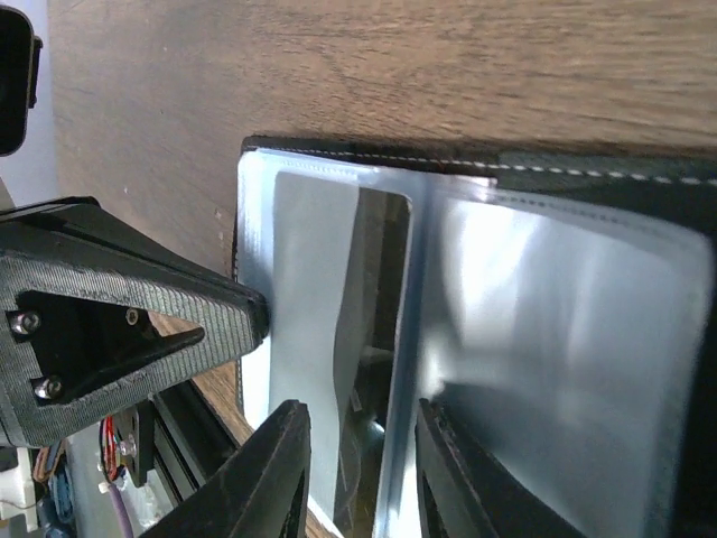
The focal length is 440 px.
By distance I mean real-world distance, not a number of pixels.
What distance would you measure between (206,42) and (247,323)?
0.386 ft

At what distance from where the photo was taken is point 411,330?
0.095 metres

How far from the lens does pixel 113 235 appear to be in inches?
5.29

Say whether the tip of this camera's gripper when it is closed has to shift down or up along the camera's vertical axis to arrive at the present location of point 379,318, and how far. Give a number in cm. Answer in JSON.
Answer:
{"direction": "up", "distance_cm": 2.3}

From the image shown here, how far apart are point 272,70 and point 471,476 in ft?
0.415

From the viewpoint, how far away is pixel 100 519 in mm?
485

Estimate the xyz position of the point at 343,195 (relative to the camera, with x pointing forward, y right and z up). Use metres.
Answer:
(0.106, -0.003, 0.018)

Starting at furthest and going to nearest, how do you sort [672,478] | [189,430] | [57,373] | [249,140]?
[189,430] → [249,140] → [57,373] → [672,478]

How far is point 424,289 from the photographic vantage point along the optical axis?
0.092m

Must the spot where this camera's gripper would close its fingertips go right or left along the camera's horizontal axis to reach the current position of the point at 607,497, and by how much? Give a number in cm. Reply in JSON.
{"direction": "right", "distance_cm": 3.9}

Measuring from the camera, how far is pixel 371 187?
0.099 metres

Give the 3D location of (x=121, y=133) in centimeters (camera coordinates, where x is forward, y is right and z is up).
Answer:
(27.5, -14.9, 8.6)

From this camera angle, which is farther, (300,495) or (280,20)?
(280,20)

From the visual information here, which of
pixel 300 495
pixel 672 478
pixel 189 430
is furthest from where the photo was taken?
pixel 189 430

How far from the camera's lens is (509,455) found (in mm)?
81

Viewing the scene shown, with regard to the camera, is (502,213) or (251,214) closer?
(502,213)

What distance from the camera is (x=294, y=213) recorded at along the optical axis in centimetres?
12.1

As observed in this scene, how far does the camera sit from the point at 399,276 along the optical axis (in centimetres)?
9.5

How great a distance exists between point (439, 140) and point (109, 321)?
12.5 centimetres

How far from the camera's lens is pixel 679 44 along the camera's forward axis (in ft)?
0.197

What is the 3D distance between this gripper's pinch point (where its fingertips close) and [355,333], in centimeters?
2.3

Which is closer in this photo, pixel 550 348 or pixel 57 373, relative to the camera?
pixel 550 348

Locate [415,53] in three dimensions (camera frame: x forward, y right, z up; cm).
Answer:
(9.5, 1.3, 4.7)

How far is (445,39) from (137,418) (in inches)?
10.94

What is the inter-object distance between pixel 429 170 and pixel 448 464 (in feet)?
0.189

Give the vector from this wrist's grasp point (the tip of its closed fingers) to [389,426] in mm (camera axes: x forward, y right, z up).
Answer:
(8, 6, -3)
